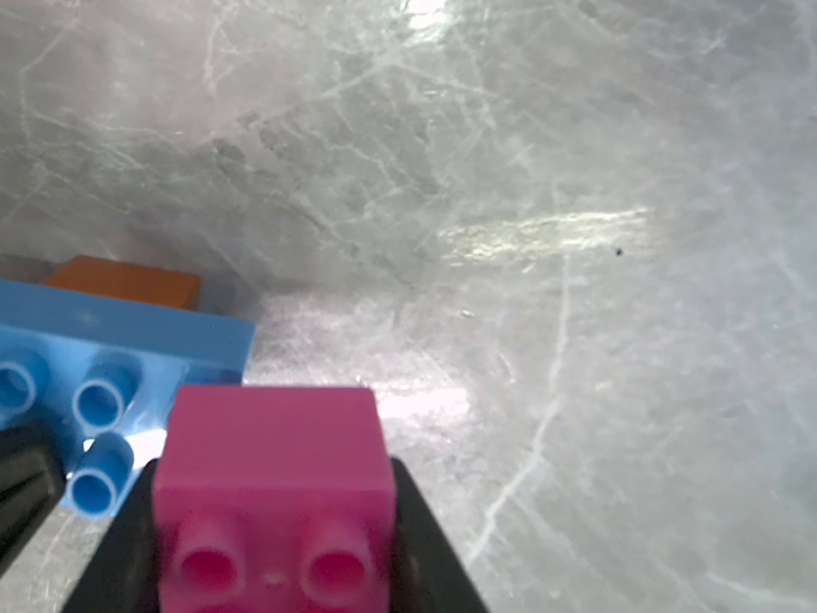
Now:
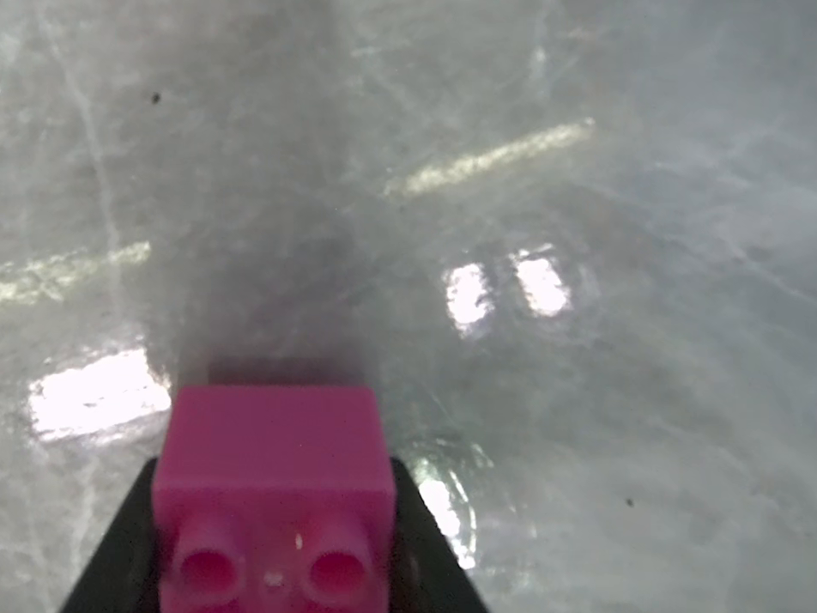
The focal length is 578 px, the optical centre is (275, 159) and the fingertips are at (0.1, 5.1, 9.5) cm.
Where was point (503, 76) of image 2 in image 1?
out of view
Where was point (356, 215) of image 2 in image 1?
[743, 354]
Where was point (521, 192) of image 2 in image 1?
out of view
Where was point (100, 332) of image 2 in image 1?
[531, 405]
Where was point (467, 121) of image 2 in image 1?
out of view
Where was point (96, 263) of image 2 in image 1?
[545, 356]
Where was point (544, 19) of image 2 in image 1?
out of view
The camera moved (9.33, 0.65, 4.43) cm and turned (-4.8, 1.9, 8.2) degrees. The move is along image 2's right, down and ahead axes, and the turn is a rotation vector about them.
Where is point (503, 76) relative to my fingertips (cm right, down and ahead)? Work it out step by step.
In image 1: out of view, so can't triangulate
Estimated depth ≈ 8.7 cm
Right of the camera = (x − centre x) × depth / focal length = (503 − 275) × 8.7 / 578 = 3.4 cm
Down from the camera = (y − centre y) × depth / focal length = (76 − 159) × 8.7 / 578 = -1.2 cm
Offset = (right, down, depth) − fingertips = (3.4, -1.2, 8.7) − (0.1, 5.1, 9.5) = (3.3, -6.3, -0.8) cm
Between the fingers? no
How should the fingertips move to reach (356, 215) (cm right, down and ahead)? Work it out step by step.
In image 1: (743, 354)
Lens distortion: small
Without the rotation = (743, 354) rotated by (4.8, -1.9, -8.2) degrees = (722, 234)
Parallax in x = 722 − 356 = 366 px
Pixels from centre = 722 − 275 = 447 px
Depth = (focal length × move right − pixels from centre × move ahead) / parallax = (578 × 9.33 − 447 × 4.43) / 366 = (5392.74 − 1980.21) / 366 = 3412.53 / 366 = 9.3 cm
Right of the camera = (x − centre x) × depth / focal length = (356 − 275) × 9.3 / 578 = 1.3 cm
Down from the camera = (y − centre y) × depth / focal length = (215 − 159) × 9.3 / 578 = 0.9 cm
Offset = (right, down, depth) − fingertips = (1.3, 0.9, 9.3) − (0.1, 5.1, 9.5) = (1.2, -4.2, -0.2) cm
Between the fingers? no
